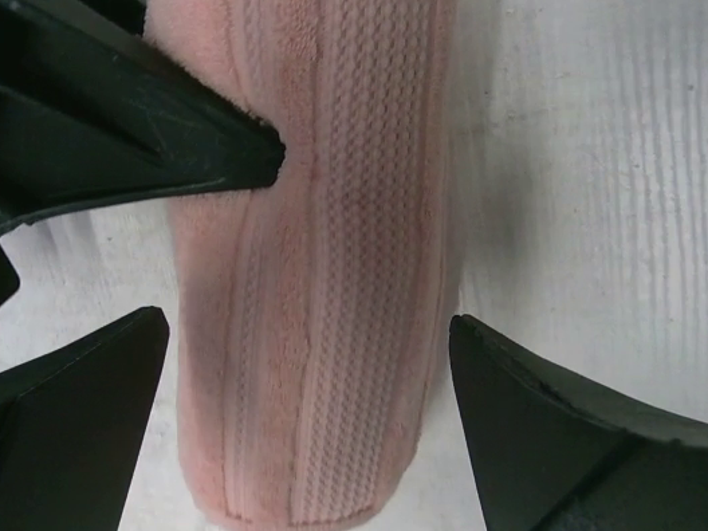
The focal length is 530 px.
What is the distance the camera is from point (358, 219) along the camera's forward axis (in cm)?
13.9

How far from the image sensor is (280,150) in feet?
0.463

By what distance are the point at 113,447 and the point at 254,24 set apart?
0.105 m

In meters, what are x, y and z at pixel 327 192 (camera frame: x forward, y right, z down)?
(0.138, -0.007, -0.019)

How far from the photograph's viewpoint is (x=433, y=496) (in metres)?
0.240

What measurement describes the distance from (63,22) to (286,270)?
8.2cm

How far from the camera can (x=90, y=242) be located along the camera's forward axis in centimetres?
25.5

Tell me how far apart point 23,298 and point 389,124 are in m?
0.249

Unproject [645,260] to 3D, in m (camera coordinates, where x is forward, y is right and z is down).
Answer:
(0.185, 0.100, -0.002)

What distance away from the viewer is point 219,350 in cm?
15.8

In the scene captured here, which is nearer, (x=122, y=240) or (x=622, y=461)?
(x=622, y=461)

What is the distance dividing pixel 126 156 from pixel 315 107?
0.054 meters

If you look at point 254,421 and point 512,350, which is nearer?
point 512,350

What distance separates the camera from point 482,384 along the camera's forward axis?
120 millimetres

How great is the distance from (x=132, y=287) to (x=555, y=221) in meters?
0.195

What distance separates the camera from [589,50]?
0.171 m

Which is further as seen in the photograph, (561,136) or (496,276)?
(496,276)

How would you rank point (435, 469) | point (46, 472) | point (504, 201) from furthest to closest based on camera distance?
1. point (435, 469)
2. point (504, 201)
3. point (46, 472)

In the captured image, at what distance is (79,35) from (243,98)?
4.2 centimetres

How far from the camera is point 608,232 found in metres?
0.186

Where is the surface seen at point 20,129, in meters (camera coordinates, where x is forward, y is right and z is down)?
(0.137, -0.091, -0.037)

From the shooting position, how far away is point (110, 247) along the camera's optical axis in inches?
9.93

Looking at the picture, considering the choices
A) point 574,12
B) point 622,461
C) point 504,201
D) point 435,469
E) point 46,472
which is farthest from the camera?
point 435,469
